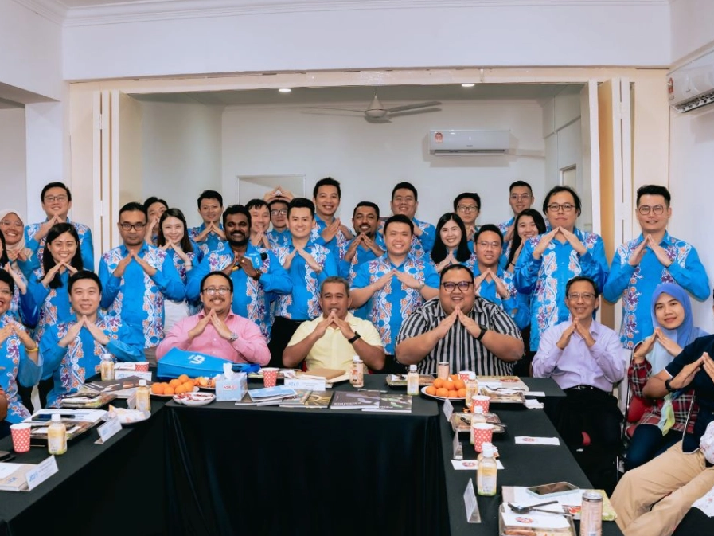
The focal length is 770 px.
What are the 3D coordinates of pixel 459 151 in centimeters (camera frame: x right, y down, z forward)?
(106, -121, 832)

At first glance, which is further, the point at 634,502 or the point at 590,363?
the point at 590,363

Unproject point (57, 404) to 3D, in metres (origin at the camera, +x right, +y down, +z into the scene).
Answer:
(-1.19, 0.54, 2.94)

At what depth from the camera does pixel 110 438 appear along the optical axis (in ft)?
8.58

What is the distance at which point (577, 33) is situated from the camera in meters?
5.35

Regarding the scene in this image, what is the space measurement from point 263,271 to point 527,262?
1605 mm

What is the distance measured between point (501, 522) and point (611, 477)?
2069 mm

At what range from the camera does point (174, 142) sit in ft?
24.0

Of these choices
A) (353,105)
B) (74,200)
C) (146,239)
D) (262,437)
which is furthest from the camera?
(353,105)

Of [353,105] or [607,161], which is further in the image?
[353,105]

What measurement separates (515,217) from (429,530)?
3.01 meters

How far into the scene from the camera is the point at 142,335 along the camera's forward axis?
443 cm

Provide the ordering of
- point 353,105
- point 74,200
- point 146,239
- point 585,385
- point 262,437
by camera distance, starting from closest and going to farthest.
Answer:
point 262,437 < point 585,385 < point 146,239 < point 74,200 < point 353,105

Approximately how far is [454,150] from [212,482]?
232 inches

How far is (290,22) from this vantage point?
5349mm

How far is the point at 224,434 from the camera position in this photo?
2972mm

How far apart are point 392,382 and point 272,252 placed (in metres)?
1.67

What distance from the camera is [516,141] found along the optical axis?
27.9 feet

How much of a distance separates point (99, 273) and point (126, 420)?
6.39ft

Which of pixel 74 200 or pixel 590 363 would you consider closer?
pixel 590 363

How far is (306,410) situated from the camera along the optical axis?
2934 mm

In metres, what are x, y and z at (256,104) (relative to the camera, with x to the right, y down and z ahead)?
(-1.13, -1.82, 8.66)

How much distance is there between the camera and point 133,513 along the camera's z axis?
2886 mm
